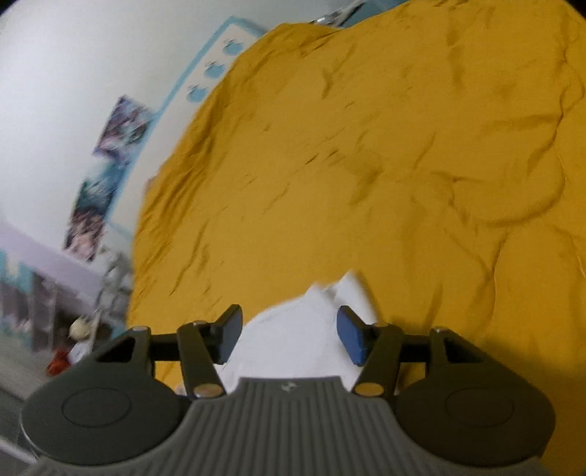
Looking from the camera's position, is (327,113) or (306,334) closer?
(306,334)

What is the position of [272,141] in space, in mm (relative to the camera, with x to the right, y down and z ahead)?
(-58, -286, 706)

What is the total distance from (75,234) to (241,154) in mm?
1863

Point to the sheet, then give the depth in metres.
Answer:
(366, 147), 0.333 metres

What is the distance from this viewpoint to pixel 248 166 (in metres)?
0.79

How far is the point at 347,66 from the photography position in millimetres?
522

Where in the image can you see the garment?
(293, 341)

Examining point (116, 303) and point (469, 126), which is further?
point (116, 303)

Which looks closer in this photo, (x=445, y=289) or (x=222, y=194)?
(x=445, y=289)

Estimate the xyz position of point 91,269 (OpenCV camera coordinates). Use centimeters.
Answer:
(-182.2, 20.4, 196.5)

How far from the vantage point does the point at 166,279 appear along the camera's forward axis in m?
1.06

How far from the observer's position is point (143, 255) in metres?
1.41

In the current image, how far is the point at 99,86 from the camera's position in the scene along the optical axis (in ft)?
4.08

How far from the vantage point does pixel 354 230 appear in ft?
0.94

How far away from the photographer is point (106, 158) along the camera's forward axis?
1.54 meters

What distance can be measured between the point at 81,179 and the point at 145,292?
3.761ft

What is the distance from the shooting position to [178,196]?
132.8 centimetres

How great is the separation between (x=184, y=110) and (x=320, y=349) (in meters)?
1.74

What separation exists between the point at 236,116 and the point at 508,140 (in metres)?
1.24
